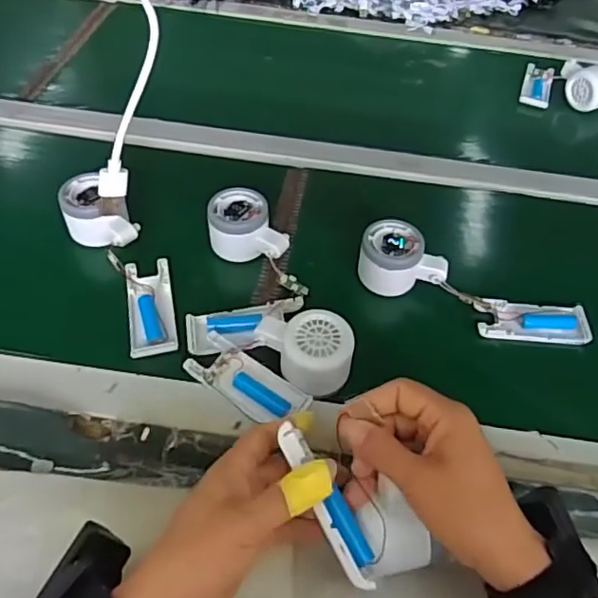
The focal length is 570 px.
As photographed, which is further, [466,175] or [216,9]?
[216,9]

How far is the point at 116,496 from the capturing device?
43.1 cm

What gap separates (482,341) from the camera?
53.0 cm

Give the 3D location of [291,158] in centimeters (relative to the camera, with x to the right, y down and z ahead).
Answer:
(-0.8, -17.8, 70.6)

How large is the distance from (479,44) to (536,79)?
0.13 m

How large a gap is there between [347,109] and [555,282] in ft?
1.34

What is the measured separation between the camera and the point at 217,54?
0.89 meters

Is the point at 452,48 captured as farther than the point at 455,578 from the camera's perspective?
Yes

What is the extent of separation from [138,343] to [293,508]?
0.769 ft

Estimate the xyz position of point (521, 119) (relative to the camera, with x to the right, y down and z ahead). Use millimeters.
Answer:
(317, -256, 779)

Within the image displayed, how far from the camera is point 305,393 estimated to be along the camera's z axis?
1.545 ft

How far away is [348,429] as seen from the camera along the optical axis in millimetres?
369

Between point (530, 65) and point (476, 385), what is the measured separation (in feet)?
1.81

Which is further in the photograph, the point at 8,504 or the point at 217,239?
the point at 217,239

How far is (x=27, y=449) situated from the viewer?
44.8 cm

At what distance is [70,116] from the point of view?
2.433 feet

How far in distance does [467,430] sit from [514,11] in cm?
87.9

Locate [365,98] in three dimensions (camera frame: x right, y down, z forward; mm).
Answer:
(102, -306, 840)

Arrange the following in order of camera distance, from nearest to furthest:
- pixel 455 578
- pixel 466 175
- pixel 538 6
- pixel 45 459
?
pixel 455 578
pixel 45 459
pixel 466 175
pixel 538 6

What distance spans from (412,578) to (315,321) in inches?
7.58

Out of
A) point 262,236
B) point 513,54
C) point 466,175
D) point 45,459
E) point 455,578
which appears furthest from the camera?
point 513,54

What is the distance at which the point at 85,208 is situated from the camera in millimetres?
553

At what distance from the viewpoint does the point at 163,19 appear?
89.8cm
